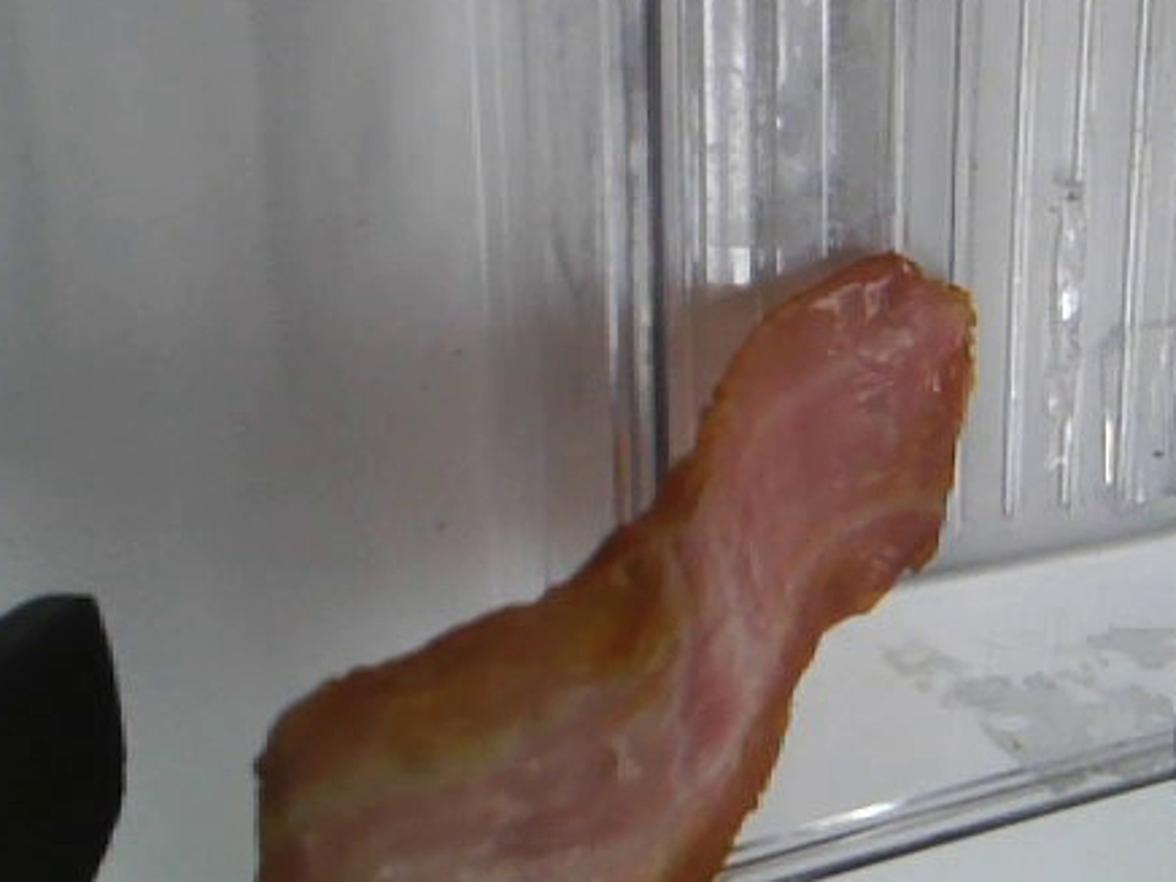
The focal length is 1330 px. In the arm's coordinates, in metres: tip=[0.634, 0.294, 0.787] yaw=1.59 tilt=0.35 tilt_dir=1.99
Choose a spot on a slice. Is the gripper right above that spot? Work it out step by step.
Slice: at (503, 810)
Where the gripper would land: (648, 681)
Error right in the image ≈ -0.015 m
Error up in the image ≈ -0.007 m
Image right, in the arm's axes = (cos(yaw), sin(yaw)) = (cos(1.59), sin(1.59)) = (-0.019, 1.000)
Image up, in the arm's axes = (-sin(yaw), cos(yaw)) = (-1.000, -0.019)
Move = error right × image right + error up × image up = -0.015 × (-0.019, 1.000) + (-0.007) × (-1.000, -0.019) = (0.007, -0.015) m
New position = tip + move = (0.634, 0.294) + (0.007, -0.015) = (0.641, 0.279) m
Length of the move = √(0.007² + (-0.015)²) = 0.017 m
Lined up (within 0.02 m)? 0.017 < 0.02, so yes
